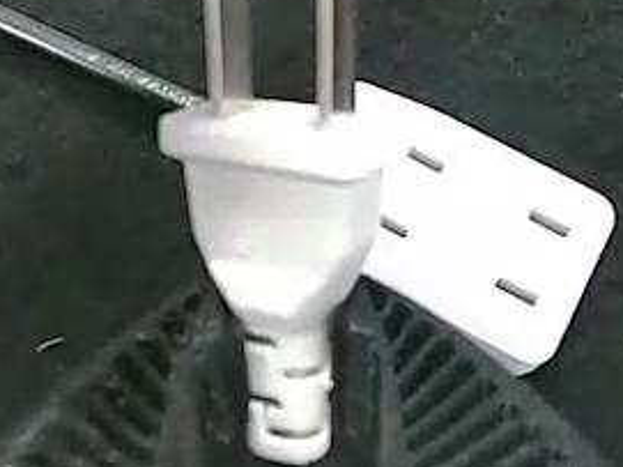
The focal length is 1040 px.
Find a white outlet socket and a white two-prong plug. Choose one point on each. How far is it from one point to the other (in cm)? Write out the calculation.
White outlet socket: at (495, 245), depth ~ 15.2 cm
White two-prong plug: at (267, 175), depth ~ 11.6 cm
Gap in the image plane ~ 3.1 cm
Depth gap = 15.2 - 11.6 = 3.6 cm
Total distance = sqrt(gap in the image plane**2 + depth gap**2) = sqrt(3.1**2 + 3.6**2) = 4.8 cm
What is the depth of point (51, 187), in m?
0.173
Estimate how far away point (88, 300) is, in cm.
16.9
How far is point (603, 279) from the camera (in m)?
0.176
